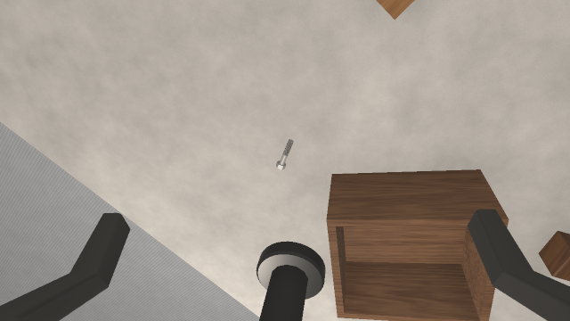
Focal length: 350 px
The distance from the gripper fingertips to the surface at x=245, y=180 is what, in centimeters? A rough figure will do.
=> 31
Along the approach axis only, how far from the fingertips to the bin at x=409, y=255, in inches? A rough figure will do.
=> 6
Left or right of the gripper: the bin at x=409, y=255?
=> right
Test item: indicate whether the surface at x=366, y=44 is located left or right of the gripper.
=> right
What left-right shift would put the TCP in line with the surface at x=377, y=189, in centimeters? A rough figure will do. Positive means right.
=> 9
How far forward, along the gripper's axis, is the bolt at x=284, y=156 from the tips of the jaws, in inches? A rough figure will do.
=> 8
